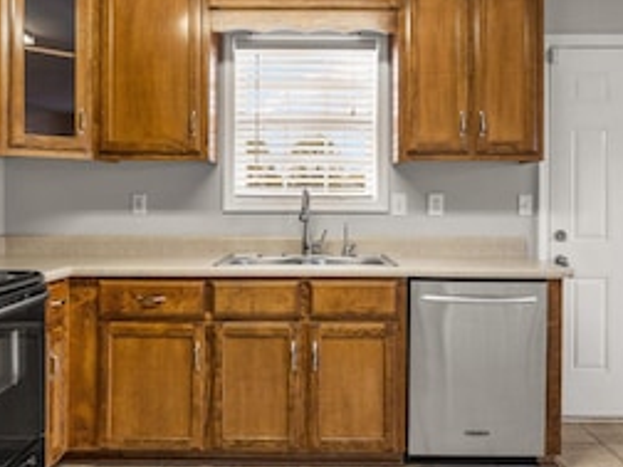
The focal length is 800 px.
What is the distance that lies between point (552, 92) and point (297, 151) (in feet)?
4.62

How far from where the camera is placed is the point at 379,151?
13.6 feet

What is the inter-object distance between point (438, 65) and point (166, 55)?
1.30 m

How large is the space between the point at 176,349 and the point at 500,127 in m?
1.83

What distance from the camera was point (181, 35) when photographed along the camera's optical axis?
149 inches

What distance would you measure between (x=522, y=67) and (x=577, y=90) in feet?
2.09

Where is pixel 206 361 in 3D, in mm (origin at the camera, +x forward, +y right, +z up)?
(3557, -462, -563)

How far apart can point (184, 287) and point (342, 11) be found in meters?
1.50

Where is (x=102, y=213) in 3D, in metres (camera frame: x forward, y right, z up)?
(4.19, -1.09, 0.11)

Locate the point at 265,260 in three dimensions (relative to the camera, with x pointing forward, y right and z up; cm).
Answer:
(399, -23, -13)

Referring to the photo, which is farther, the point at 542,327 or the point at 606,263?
the point at 606,263

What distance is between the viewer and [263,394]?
3559mm

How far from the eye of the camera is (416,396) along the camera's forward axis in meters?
3.55

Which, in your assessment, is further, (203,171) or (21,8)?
(203,171)

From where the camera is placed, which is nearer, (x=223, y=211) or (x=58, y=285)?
(x=58, y=285)

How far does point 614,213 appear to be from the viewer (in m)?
4.25

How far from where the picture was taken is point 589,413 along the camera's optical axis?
4300 mm

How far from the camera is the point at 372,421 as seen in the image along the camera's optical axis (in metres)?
3.55

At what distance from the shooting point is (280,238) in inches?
164

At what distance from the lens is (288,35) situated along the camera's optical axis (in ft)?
13.3

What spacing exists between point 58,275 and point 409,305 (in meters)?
1.51
